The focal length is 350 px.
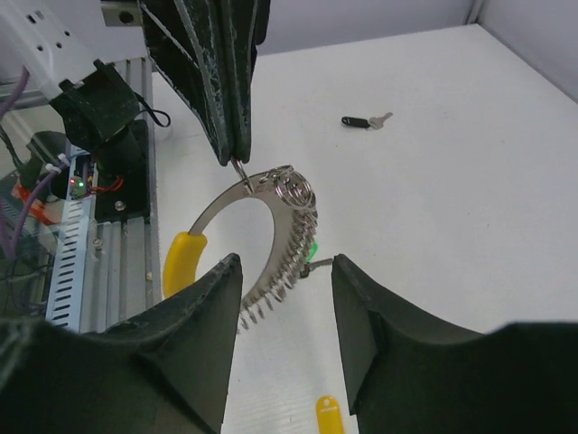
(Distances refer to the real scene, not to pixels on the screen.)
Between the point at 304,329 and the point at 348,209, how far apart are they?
0.171 metres

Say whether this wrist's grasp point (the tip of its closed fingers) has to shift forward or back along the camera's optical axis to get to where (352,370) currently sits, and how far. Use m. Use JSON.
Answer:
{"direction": "back", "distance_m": 0.049}

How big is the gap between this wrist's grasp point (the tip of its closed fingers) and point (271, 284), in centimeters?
5.4

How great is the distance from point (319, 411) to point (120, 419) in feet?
1.042

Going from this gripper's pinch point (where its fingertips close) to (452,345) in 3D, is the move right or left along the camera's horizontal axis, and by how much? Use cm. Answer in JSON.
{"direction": "right", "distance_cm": 2.1}

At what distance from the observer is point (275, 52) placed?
75.7cm

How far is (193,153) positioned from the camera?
20.97 inches

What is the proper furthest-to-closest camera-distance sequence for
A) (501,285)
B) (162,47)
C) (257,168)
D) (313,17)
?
(313,17) → (257,168) → (501,285) → (162,47)

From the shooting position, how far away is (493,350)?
3.8 centimetres

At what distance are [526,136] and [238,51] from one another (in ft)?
1.882

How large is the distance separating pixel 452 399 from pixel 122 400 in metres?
0.046

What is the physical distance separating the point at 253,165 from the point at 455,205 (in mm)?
285

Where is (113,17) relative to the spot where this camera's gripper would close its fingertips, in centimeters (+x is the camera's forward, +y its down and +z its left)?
(1.0, -11.0, 8.0)

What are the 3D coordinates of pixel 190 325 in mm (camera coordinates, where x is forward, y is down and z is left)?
(76, 23, 22)

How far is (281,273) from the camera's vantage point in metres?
0.195

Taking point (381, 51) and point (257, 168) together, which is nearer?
point (257, 168)

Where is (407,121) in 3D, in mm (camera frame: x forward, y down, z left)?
(569, -159, -191)

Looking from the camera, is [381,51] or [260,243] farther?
[381,51]

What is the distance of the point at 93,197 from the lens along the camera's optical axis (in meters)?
0.486

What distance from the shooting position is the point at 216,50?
0.406ft

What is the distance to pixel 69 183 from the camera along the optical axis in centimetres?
50.5

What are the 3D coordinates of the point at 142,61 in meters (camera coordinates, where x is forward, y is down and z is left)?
(0.694, -0.315, 0.295)

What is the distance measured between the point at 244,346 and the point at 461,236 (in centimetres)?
29.3

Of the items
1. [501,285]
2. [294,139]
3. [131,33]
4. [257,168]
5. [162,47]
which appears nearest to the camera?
[162,47]

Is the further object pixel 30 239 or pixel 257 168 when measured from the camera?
pixel 30 239

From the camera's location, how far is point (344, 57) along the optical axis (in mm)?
686

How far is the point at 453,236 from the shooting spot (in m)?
0.437
